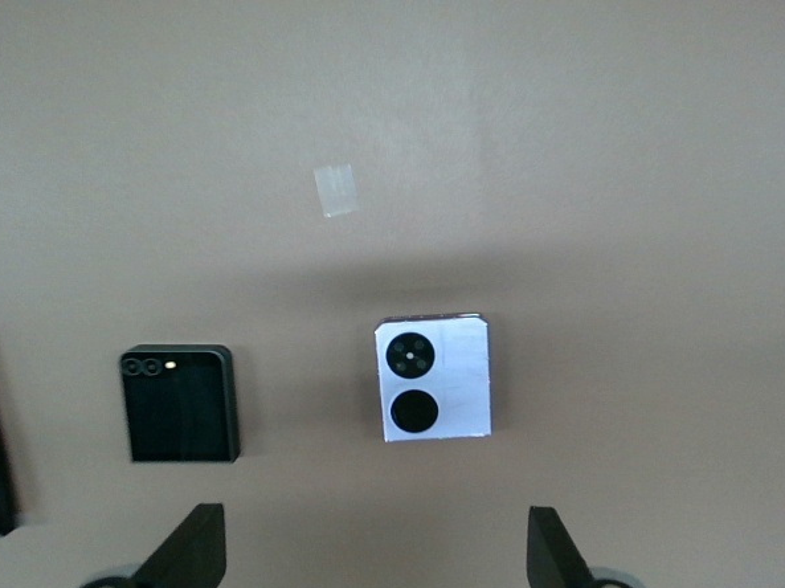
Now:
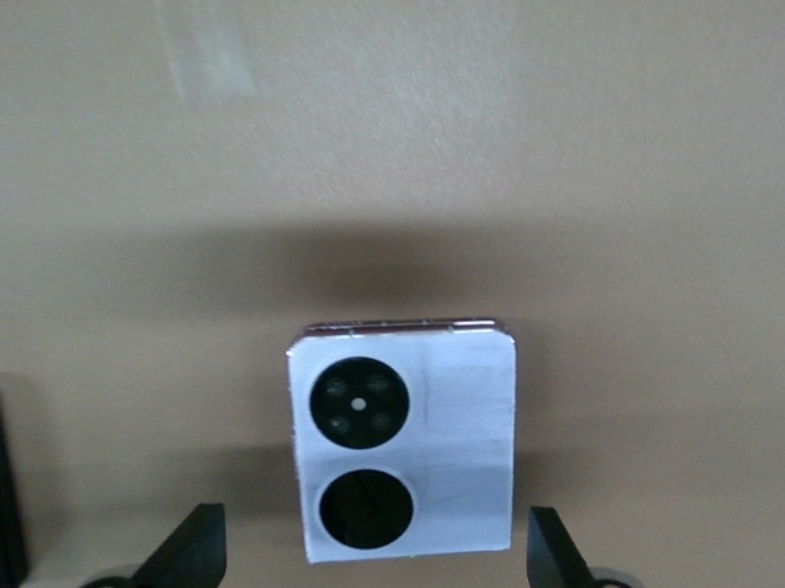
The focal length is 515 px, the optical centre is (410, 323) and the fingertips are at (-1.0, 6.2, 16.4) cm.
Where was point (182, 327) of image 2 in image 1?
[322, 320]
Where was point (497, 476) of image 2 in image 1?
[481, 393]
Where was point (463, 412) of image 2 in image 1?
[462, 359]
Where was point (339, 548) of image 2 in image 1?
[401, 433]
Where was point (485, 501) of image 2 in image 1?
[475, 407]
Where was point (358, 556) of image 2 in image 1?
[411, 437]
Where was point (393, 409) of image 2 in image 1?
[427, 358]
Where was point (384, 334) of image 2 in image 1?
[422, 321]
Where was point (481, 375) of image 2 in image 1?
[469, 340]
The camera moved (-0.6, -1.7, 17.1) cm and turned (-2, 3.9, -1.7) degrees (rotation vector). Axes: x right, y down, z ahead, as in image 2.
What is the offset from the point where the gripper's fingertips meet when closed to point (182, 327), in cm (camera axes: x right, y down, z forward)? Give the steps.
Match in image 1: (322, 320)
Lens distortion: small
Corrected for the turn = (322, 320) rotated by (2, -3.9, 1.7) degrees = (286, 299)
Disparity in x = 286 − 182 = 104 px
Pixels from centre = 286 − 410 = -124 px
Depth = (focal length × move right − pixels from centre × move ahead) ÷ disparity = (515 × (-0.6) − (-124) × 17.1) ÷ 104 = (-309 − (-2120.4)) ÷ 104 = 1811.4 ÷ 104 = 17.4 cm
Right of the camera = (x − centre x) × depth ÷ focal length = (182 − 410) × 17.4 ÷ 515 = -7.7 cm
Down from the camera = (y − centre y) × depth ÷ focal length = (327 − 323) × 17.4 ÷ 515 = 0.1 cm
Offset = (right, down, depth) − fingertips = (-7.7, 0.1, 17.4) − (-1.0, 6.2, 16.4) = (-6.7, -6.1, 1.0) cm
Between the fingers? no
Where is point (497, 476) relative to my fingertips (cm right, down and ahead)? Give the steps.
Match in image 1: (481, 393)
Lens distortion: small
Corrected for the turn = (481, 393) rotated by (2, -3.9, 1.7) degrees = (444, 376)
Disparity in y = 376 − 476 = -100 px
Pixels from centre = 376 − 323 = 53 px
Depth = (focal length × move down − pixels from centre × move ahead) ÷ disparity = (515 × (-1.7) − 53 × 17.1) ÷ (-100) = (-875.5 − 906.3) ÷ (-100) = -1781.8 ÷ (-100) = 17.8 cm
Right of the camera = (x − centre x) × depth ÷ focal length = (497 − 410) × 17.8 ÷ 515 = 3.0 cm
Down from the camera = (y − centre y) × depth ÷ focal length = (476 − 323) × 17.8 ÷ 515 = 5.3 cm
Offset = (right, down, depth) − fingertips = (3.0, 5.3, 17.8) − (-1.0, 6.2, 16.4) = (4.0, -0.9, 1.4) cm
Between the fingers? maybe
